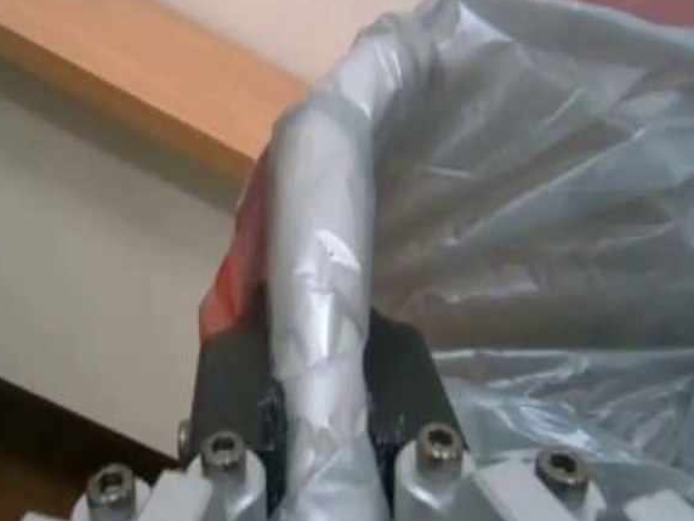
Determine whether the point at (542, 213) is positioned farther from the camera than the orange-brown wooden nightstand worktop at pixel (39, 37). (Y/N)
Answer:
N
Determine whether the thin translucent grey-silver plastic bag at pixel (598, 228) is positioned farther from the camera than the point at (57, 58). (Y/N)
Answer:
N
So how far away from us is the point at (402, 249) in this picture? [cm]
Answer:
19.2 cm
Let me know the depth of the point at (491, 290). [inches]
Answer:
7.7 in
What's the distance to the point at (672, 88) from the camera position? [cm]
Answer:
18.4 cm
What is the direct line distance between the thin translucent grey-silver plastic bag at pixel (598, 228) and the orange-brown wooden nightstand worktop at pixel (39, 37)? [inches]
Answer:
11.5 in
